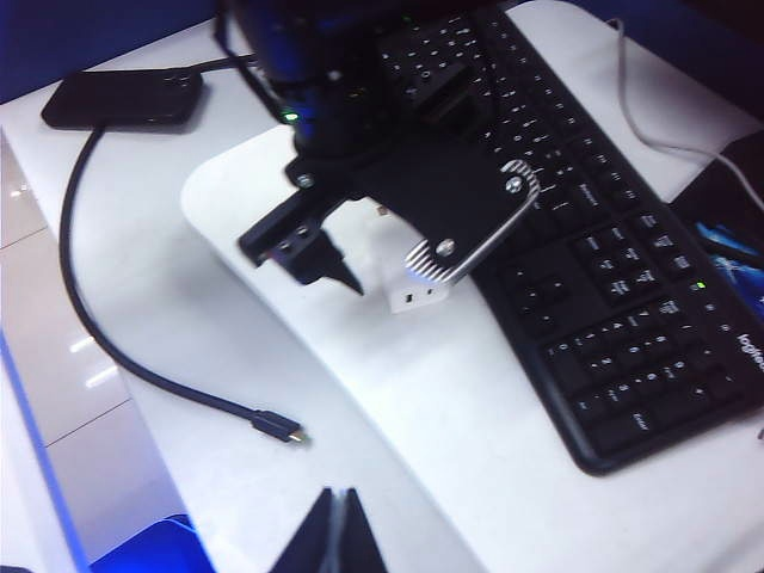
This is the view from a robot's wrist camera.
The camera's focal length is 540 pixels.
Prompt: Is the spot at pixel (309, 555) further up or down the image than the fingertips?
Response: The spot at pixel (309, 555) is further down in the image.

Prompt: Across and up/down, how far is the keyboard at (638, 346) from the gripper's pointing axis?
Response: Move 16.5 centimetres to the right and 13.6 centimetres down.

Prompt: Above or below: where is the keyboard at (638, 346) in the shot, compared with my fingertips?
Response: The keyboard at (638, 346) appears above the fingertips in the shot.

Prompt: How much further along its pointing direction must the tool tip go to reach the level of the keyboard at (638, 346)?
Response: Approx. 22.0 centimetres.

